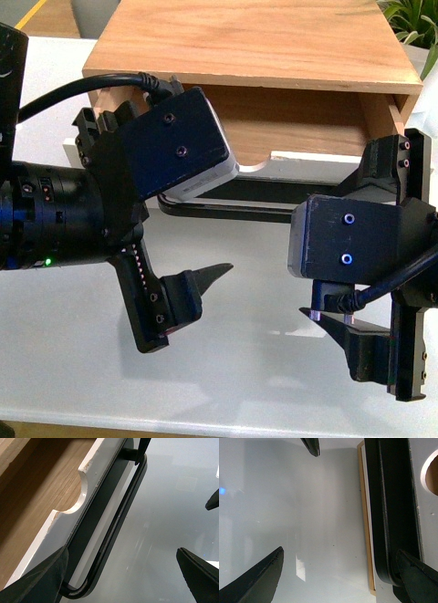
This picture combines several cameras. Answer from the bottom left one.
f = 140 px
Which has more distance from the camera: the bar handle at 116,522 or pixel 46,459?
pixel 46,459
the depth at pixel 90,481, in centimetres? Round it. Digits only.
13
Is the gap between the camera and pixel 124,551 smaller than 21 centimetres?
no
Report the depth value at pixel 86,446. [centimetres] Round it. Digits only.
24
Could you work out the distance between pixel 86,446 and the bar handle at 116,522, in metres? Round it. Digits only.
0.18
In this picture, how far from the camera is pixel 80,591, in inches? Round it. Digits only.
4
